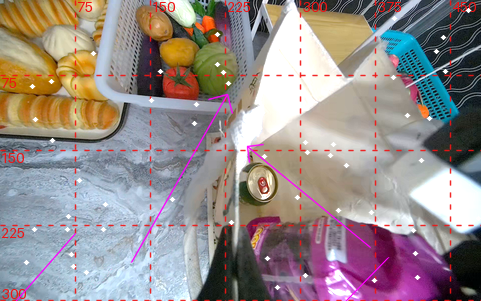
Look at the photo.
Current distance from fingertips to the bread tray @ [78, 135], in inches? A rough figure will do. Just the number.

14

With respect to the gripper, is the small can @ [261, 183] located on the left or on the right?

right

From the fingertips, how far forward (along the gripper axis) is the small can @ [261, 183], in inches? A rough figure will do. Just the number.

6

